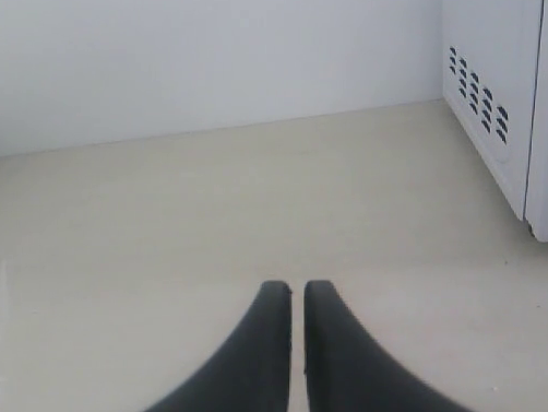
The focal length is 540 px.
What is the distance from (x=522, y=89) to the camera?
1.153 ft

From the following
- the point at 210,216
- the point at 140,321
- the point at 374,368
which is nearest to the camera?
the point at 374,368

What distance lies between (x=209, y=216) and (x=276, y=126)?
0.637ft

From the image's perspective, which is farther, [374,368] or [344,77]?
[344,77]

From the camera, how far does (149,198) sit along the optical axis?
21.94 inches

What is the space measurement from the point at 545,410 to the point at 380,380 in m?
0.263

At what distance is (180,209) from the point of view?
1.732 ft

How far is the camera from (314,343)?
8.7 centimetres

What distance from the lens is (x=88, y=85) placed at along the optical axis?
0.646 metres

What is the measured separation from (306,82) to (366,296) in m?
0.322

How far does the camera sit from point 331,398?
70 mm

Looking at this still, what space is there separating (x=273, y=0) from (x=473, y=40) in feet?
0.738

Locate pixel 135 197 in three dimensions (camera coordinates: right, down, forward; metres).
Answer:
(-0.142, -0.009, 0.564)

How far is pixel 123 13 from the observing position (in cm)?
59.3

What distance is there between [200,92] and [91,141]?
159mm

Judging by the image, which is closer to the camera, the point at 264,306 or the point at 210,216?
the point at 264,306

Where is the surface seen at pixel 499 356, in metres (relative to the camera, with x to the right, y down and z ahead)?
(0.134, 0.090, 0.318)

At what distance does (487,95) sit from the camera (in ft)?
1.391

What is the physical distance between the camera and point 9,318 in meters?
0.430

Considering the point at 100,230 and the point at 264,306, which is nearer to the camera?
the point at 264,306

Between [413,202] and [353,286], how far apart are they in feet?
0.391

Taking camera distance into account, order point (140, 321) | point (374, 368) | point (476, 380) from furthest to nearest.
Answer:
point (140, 321)
point (476, 380)
point (374, 368)

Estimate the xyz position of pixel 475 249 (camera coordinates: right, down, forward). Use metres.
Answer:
(0.153, 0.033, 0.403)
